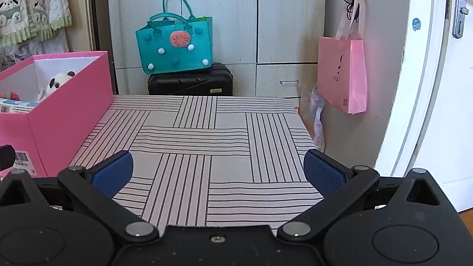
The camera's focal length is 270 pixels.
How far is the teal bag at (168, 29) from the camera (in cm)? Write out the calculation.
Physical size: about 29.7 cm
Opposite edges: (135, 33), (211, 25)
Size in the image = sqrt((211 - 135)^2 + (33 - 25)^2) = 76 px
Depth = focal length * physical size / size in the image = 270 * 29.7 / 76 = 105.5 cm
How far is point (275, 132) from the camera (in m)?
0.42
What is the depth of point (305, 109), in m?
1.27
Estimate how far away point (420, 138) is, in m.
0.67
